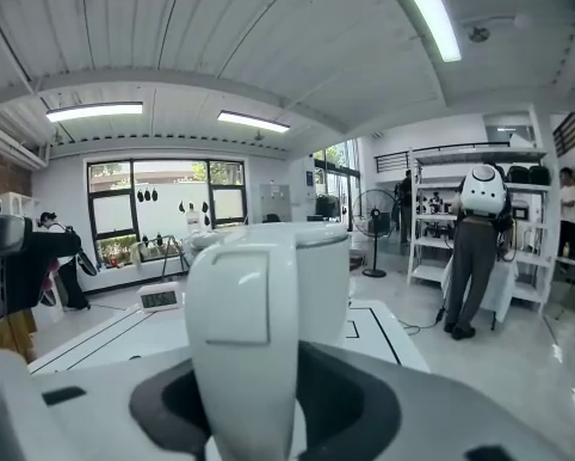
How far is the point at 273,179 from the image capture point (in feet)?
15.192

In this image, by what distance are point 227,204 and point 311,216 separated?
2340 millimetres

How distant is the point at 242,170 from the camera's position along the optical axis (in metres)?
4.414

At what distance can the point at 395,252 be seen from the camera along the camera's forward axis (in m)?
4.102

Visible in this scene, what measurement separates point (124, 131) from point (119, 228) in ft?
6.247

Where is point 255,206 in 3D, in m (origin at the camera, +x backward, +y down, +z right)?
(-4.126, -0.573, -0.723)

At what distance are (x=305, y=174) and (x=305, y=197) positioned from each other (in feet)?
2.193

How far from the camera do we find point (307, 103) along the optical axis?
105.21 inches

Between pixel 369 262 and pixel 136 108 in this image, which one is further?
pixel 369 262

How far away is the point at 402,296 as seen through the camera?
201.3 centimetres

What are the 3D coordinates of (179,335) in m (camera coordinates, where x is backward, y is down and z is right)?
(-0.331, 0.239, -0.249)

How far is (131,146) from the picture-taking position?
2.614 metres

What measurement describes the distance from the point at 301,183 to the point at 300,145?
1.126 metres

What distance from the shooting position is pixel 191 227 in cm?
324.4

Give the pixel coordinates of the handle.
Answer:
(243,356)

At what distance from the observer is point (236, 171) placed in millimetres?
4330

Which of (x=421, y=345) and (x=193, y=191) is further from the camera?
(x=193, y=191)

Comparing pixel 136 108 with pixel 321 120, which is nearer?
pixel 136 108
